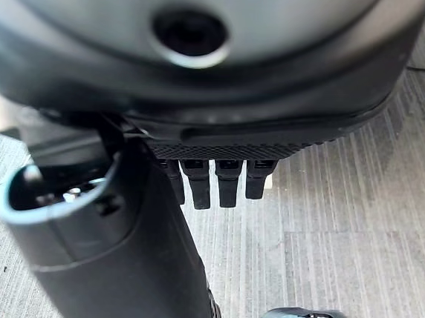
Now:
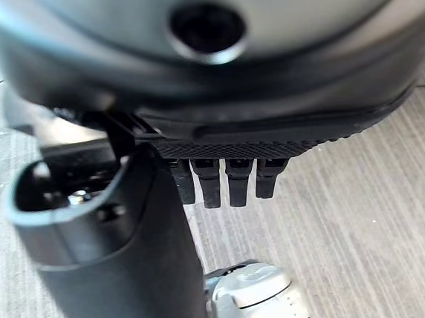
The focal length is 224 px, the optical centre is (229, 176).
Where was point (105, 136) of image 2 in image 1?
moved
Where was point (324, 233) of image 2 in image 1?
out of view
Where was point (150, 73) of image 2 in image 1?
moved
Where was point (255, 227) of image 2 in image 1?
[348, 260]
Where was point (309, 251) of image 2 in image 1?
[412, 309]
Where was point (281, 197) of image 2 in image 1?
[388, 236]
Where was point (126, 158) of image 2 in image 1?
on the gripper
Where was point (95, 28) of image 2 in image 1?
moved
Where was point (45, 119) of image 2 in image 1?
moved
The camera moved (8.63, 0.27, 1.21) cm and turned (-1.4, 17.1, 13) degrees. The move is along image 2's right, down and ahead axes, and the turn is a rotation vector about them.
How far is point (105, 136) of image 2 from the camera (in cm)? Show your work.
In image 1: it moved, so can't triangulate
Depth ≈ 5.1 cm
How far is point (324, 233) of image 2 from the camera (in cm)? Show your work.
In image 1: out of view, so can't triangulate
Depth ≈ 61.0 cm
